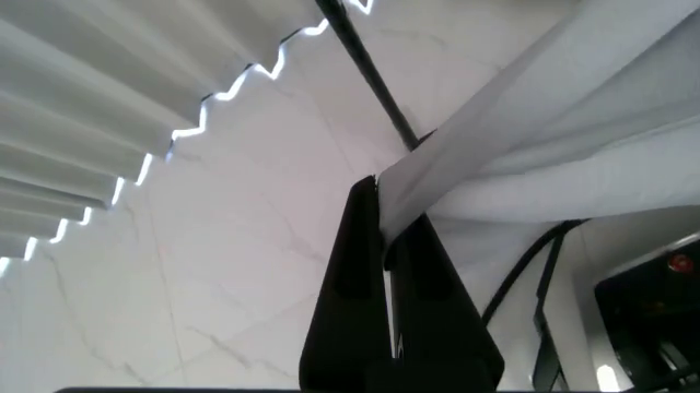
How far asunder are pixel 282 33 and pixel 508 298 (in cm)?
116.4

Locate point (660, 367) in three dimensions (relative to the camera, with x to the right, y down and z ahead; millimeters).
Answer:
(482, 260, 540)

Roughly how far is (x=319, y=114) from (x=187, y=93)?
54.3cm

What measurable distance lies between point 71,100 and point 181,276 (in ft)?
2.21

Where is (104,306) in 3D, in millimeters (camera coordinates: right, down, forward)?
(-953, 421, 1371)

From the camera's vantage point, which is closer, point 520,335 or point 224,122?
point 520,335

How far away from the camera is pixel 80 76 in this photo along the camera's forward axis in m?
1.07

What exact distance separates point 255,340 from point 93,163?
2.974 ft

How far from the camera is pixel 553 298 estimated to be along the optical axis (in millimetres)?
628

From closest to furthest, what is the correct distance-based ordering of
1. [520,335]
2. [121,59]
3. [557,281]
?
1. [557,281]
2. [520,335]
3. [121,59]

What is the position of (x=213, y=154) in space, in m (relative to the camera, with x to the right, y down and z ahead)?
(-0.517, -0.173, 1.365)

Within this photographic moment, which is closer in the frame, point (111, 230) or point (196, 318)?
point (196, 318)

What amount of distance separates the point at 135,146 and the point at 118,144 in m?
0.06

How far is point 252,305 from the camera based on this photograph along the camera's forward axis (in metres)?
1.13

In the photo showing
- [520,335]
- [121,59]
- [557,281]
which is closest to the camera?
[557,281]

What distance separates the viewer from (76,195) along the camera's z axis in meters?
1.40

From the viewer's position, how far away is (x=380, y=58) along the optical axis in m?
1.20

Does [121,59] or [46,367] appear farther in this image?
[46,367]

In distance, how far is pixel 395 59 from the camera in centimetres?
117.6

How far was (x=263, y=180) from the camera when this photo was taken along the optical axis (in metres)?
1.25

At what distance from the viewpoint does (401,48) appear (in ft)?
3.86

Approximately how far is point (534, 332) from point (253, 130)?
1.10 metres

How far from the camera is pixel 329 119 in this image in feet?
3.98
